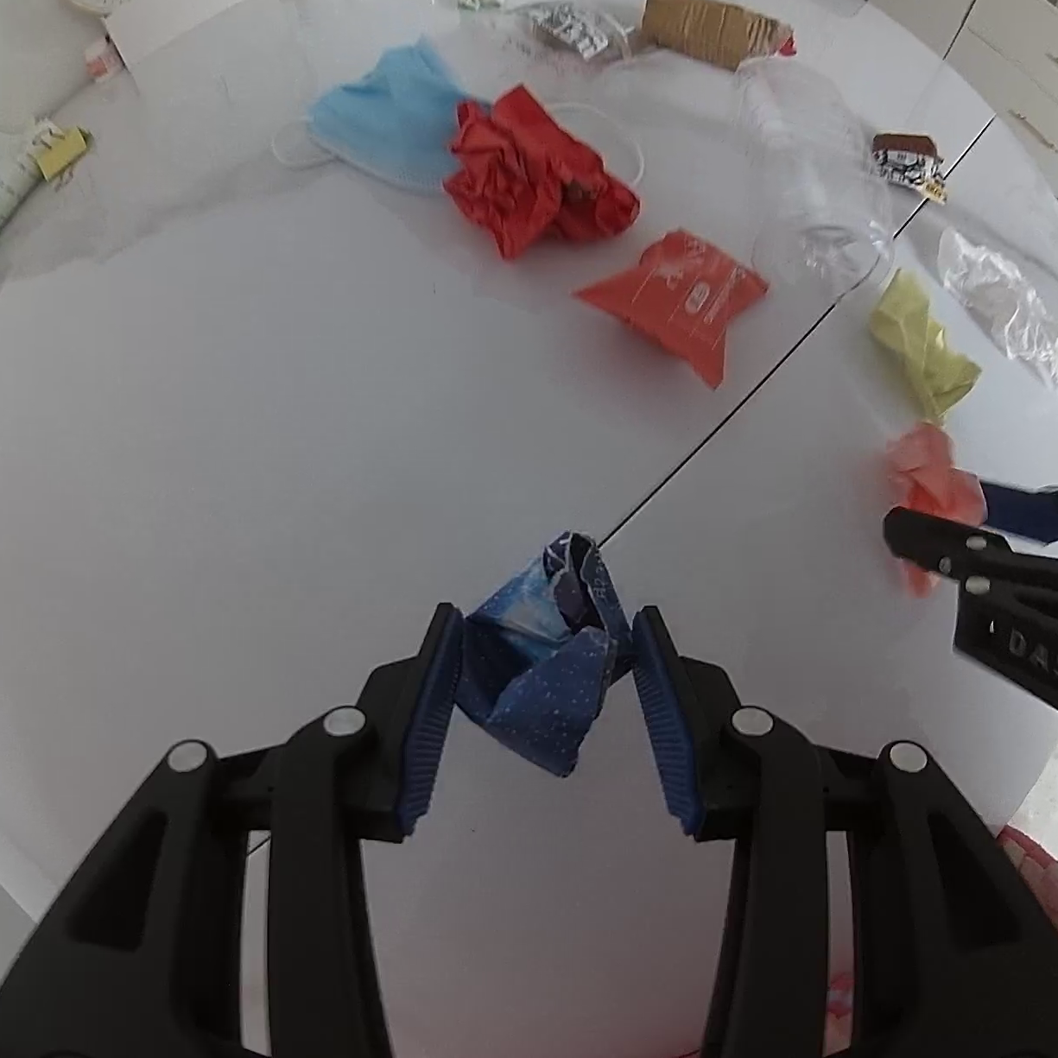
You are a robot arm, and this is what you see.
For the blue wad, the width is 34 millimetres.
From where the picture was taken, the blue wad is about 114 millimetres away.
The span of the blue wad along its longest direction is 49 millimetres.
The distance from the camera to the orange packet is 166 millimetres.
